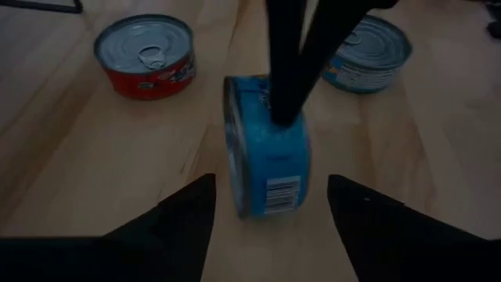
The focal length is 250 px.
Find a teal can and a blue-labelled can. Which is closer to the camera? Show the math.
Teal can: at (368, 52), depth ~ 23.4 cm
Blue-labelled can: at (267, 157), depth ~ 11.0 cm
Compare the depths: 11.0 < 23.4
Closer: blue-labelled can
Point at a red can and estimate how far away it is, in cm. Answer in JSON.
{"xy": [149, 55], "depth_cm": 21.7}
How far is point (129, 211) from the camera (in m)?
0.17
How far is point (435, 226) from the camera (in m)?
0.06
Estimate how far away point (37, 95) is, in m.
0.23
